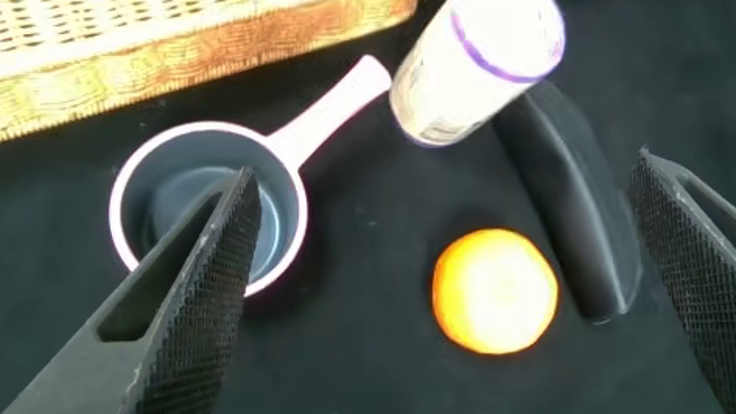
I'm checking: the spot at pixel (269, 385) further than 50cm from the camera?
1. No 2. Yes

1

What depth does the camera see the spot at pixel (24, 277) at?
1. 26.2cm 2. 13.0cm

1

Using depth, how far is the spot at pixel (125, 103) from the purple lid at (475, 49)?
1. 19.9cm 2. 48.7cm 3. 31.2cm 4. 76.2cm

1

